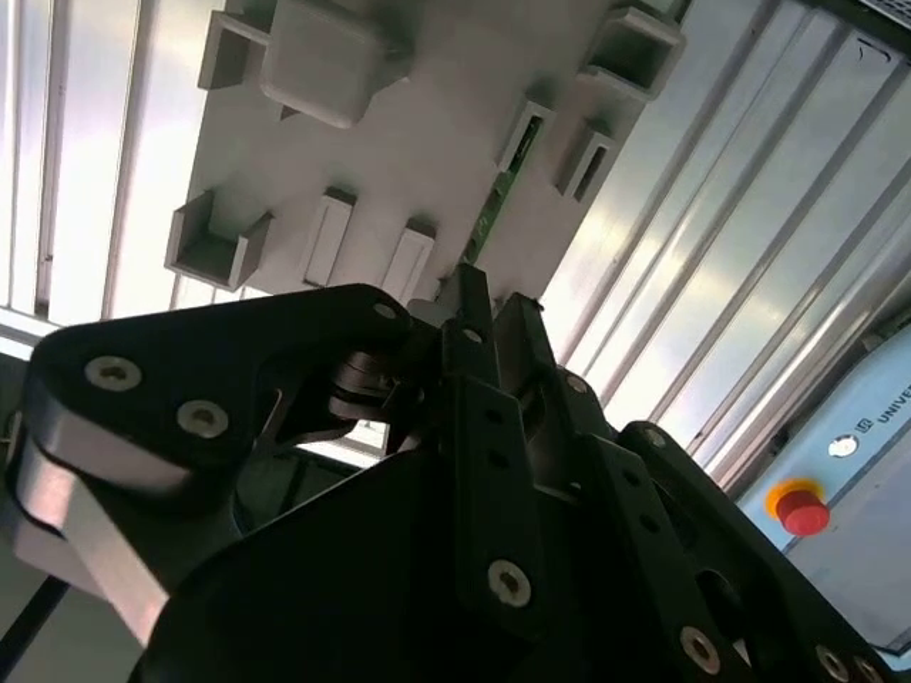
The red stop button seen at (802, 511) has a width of 3.2 cm.
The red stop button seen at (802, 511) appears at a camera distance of 35.3 cm.
